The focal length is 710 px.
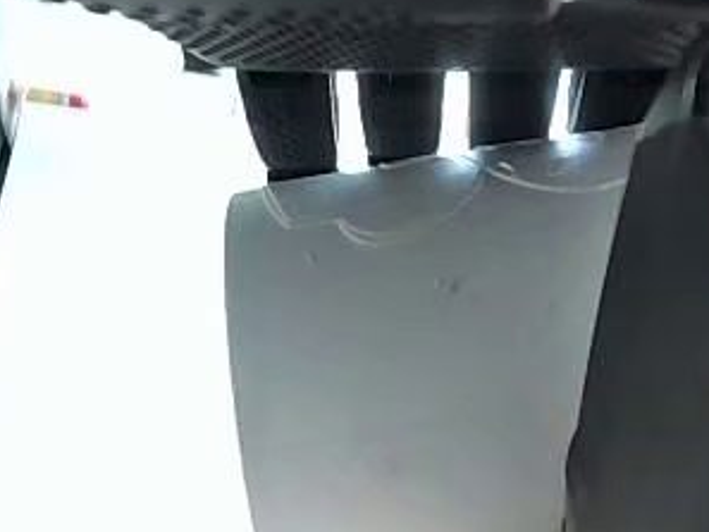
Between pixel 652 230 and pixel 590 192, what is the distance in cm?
3.7

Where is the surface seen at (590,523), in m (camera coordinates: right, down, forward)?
(0.025, 0.027, 0.073)

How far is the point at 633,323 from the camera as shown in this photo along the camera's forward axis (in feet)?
0.20

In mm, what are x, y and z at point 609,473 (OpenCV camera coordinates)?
(26, 21, 69)

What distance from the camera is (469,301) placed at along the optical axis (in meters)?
0.09

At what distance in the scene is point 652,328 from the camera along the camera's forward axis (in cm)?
5.9

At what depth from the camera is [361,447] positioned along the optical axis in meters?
0.09

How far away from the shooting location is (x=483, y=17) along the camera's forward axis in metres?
0.06

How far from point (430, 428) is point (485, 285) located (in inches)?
0.78

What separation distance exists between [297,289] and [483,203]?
0.03 meters

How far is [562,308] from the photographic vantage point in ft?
0.29

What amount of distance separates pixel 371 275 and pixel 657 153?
4.7cm

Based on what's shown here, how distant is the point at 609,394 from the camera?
68 millimetres

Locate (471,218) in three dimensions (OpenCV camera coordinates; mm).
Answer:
(16, -7, 96)

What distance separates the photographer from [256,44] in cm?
7.5

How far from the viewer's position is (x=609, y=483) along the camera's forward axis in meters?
0.07

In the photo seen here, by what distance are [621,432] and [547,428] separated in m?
0.02

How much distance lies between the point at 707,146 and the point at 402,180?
0.06 meters
